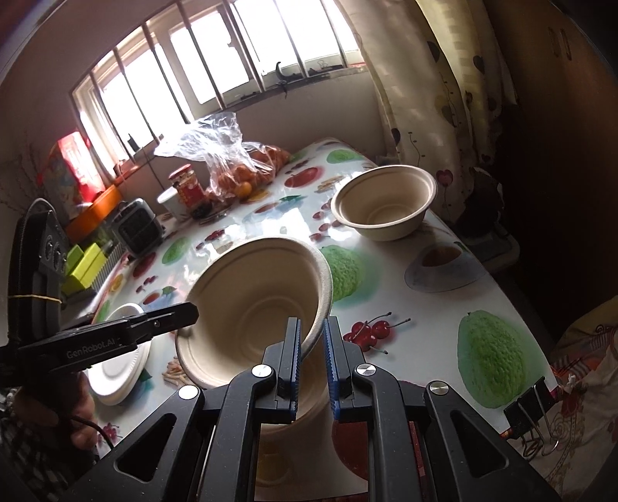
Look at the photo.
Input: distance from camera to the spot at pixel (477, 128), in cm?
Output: 57.5
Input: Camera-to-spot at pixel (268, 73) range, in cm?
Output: 60.6
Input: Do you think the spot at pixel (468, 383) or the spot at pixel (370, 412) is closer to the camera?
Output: spot at pixel (370, 412)
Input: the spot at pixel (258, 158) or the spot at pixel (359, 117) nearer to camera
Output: spot at pixel (258, 158)
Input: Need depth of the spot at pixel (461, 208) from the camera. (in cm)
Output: 46.7
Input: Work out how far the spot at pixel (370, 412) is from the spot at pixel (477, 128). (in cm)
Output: 92.1
